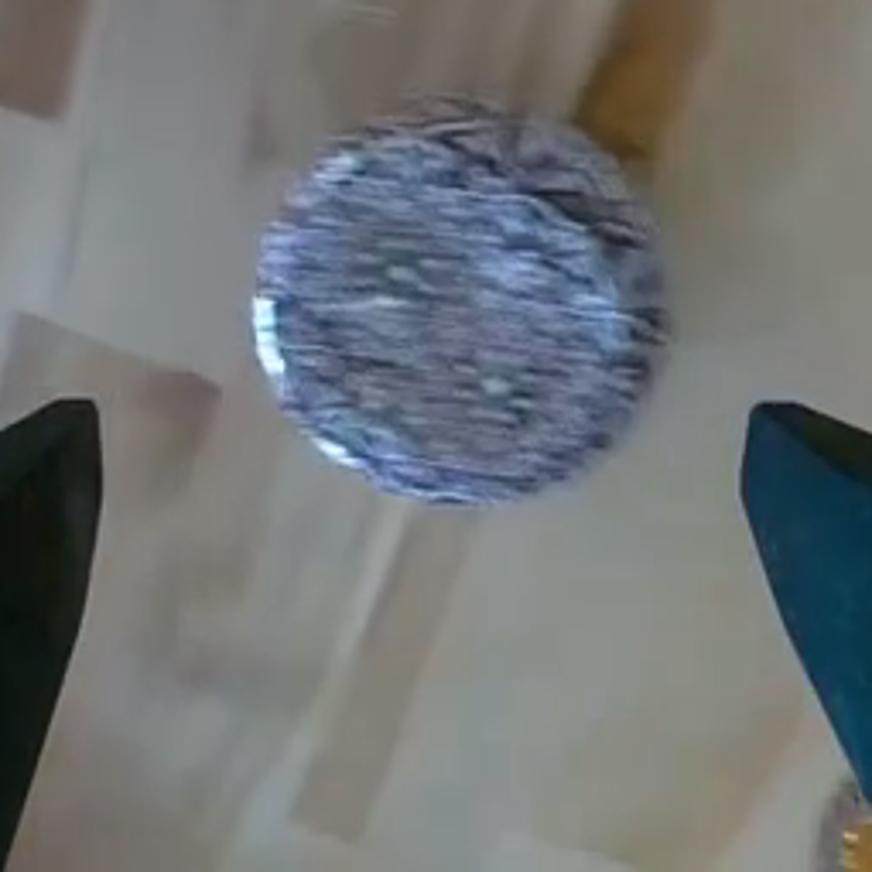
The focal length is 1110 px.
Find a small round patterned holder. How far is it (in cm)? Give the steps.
Position in the image: (459, 299)
Edges: (254, 302), (665, 302)
Span in pixels = 665 − 254 = 411 px
Physical span ≈ 6.2 cm
Distance from the camera = focal length × physical span ÷ span in pixels = 1110 × 6.2 ÷ 411 = 16.7 cm
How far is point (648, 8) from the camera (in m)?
0.186
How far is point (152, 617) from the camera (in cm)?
24.2
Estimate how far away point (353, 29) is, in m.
0.195
